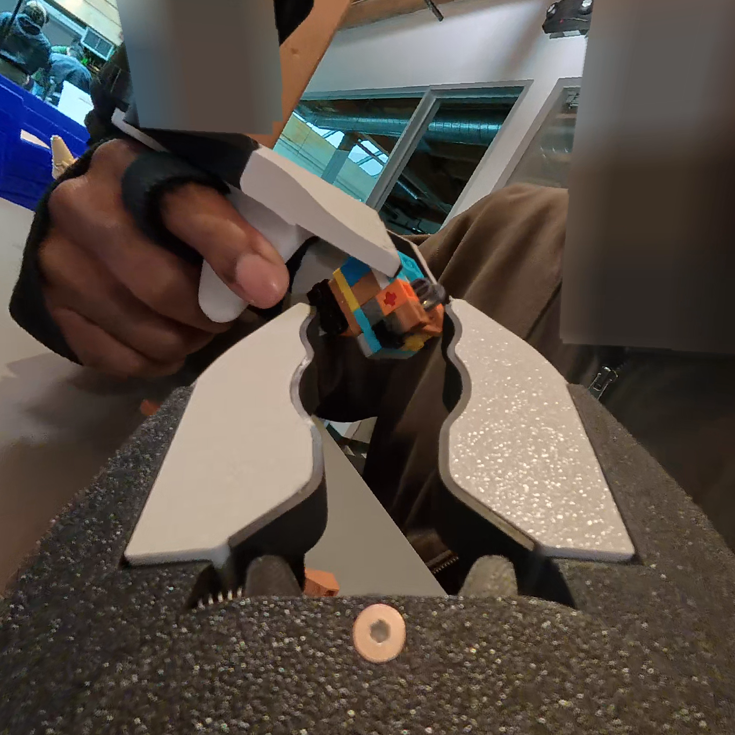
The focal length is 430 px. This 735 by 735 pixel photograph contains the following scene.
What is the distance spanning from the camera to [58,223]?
0.539 feet

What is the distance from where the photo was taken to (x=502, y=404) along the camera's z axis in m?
0.087

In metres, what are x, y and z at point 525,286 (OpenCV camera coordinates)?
(0.129, -0.067, 0.339)

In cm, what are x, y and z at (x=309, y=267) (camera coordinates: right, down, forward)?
(-2.6, -4.8, 19.9)

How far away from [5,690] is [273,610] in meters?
0.030

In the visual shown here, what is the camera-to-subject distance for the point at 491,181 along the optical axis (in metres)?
2.325

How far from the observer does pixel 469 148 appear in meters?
3.546

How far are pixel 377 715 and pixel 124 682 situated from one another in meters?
0.027

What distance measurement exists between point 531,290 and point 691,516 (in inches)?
11.49

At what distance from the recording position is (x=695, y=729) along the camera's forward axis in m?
0.044

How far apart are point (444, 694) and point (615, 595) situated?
2.7 centimetres

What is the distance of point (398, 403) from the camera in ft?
1.314

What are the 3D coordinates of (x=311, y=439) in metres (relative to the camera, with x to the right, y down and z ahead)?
(-0.010, 0.013, 0.082)

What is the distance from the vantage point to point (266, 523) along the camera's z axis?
0.225 feet

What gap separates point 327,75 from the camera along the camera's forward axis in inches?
177.06

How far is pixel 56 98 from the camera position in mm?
4482

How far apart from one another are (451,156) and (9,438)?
4.167 m

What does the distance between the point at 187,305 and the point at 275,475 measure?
0.110m
